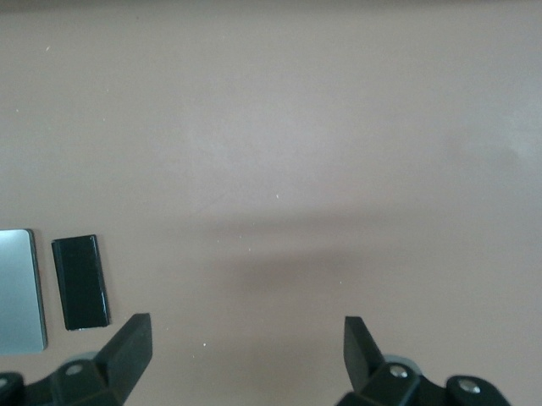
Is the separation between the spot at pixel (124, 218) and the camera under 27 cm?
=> no
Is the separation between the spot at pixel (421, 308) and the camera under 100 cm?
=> yes
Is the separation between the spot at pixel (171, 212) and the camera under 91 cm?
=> yes
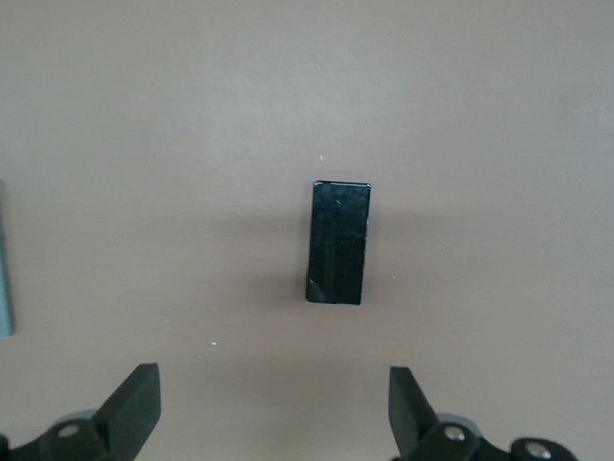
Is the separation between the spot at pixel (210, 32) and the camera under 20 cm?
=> no
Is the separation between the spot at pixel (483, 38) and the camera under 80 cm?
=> yes
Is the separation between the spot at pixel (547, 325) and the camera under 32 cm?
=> no
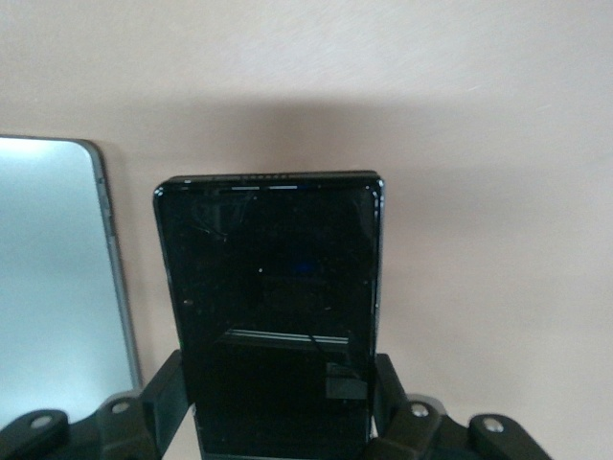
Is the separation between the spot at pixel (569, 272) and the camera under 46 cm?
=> yes
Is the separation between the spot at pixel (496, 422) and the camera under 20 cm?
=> yes
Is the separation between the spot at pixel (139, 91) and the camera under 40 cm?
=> yes
